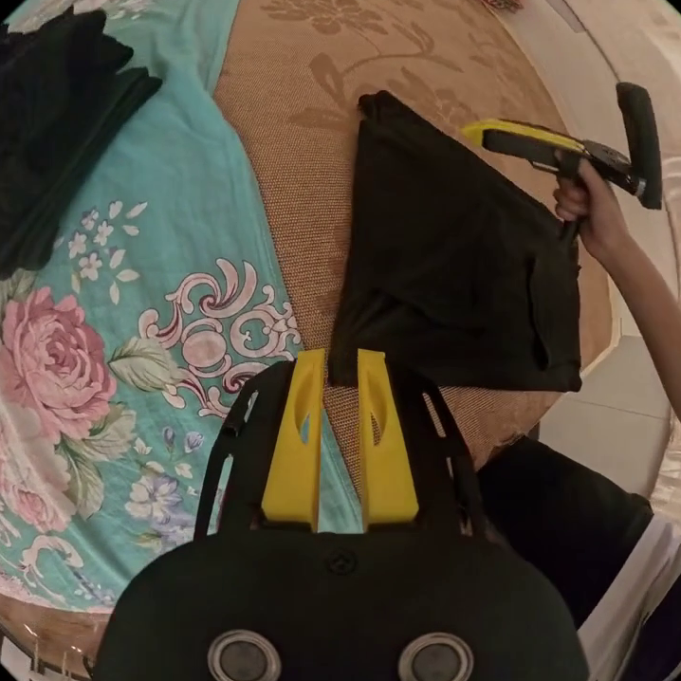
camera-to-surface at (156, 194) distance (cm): 22.1
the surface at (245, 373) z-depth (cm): 25.7
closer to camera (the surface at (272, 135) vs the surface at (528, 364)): surface at (272, 135)
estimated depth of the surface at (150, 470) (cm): 22.3
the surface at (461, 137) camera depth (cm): 38.2
